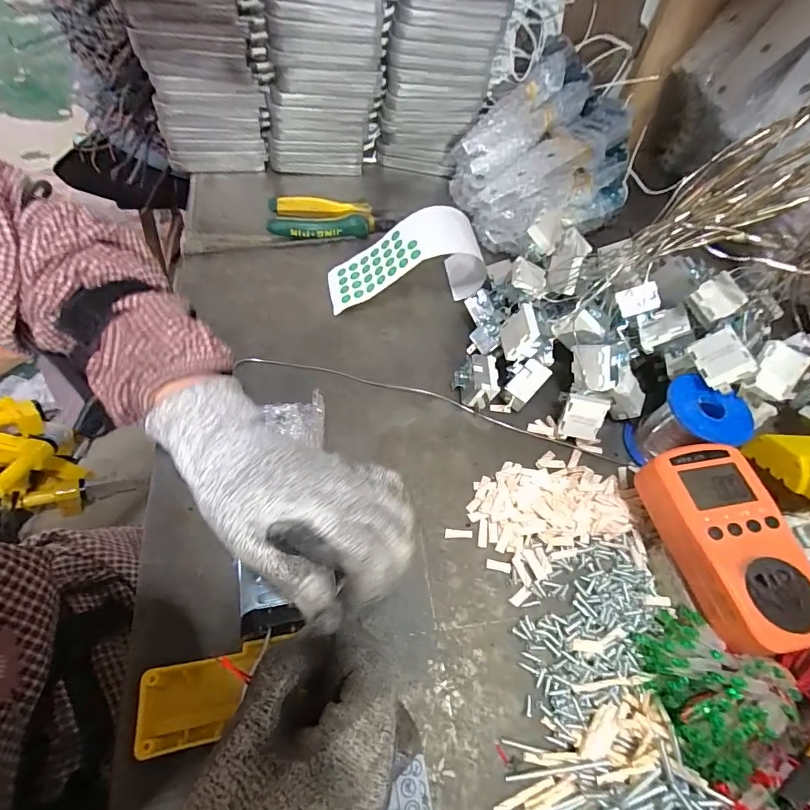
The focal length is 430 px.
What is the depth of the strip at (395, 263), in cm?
40.8
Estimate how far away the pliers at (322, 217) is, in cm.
46.4
